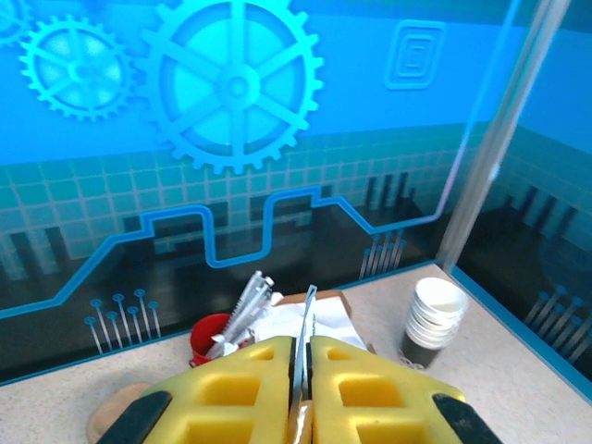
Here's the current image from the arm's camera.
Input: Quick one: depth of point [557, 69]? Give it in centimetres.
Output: 70.8
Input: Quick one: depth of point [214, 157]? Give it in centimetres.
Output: 59.1
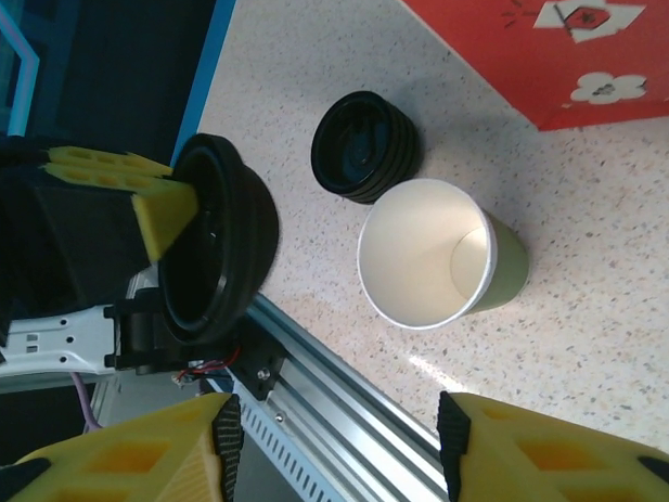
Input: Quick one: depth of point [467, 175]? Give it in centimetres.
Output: 34.7
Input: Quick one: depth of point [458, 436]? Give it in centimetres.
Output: 8.1
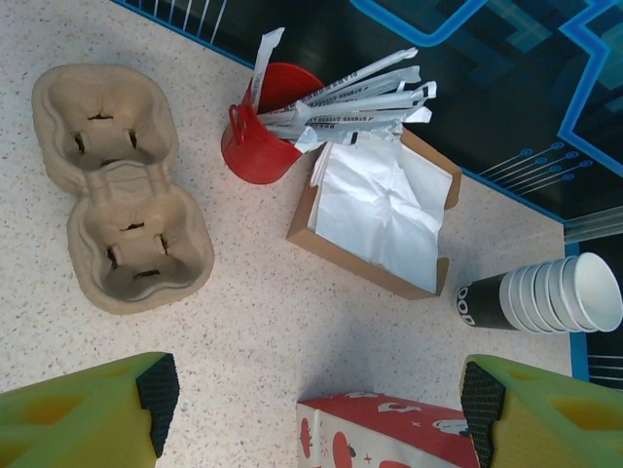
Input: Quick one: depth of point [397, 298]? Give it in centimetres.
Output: 53.0
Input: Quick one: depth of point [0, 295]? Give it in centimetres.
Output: 33.4
